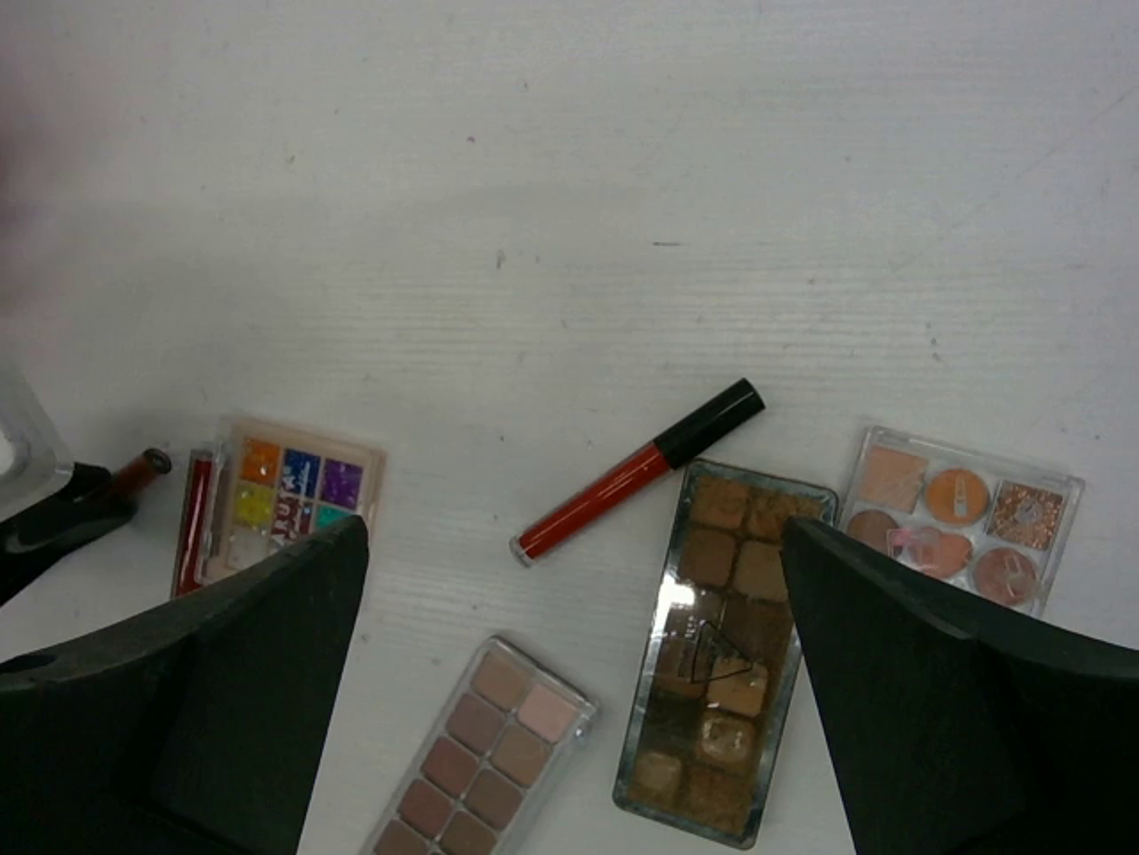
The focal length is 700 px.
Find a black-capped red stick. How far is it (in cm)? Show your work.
Location: (643, 472)
Edge pixels: (518, 556), (755, 392)
Apparent size = sqrt((755 - 518)^2 + (556 - 392)^2) = 288 px
True size ≈ 10.3 cm
Distance from the camera = focal length * true size / apparent size = 700 * 10.3 / 288 = 25.0 cm
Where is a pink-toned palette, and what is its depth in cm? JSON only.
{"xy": [479, 747], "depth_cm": 26.6}
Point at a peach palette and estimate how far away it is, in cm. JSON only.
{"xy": [963, 526], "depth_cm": 22.5}
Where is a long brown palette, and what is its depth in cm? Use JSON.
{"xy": [727, 651], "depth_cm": 24.3}
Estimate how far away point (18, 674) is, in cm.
7.1
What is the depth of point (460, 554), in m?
0.271
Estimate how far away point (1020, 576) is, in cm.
22.1
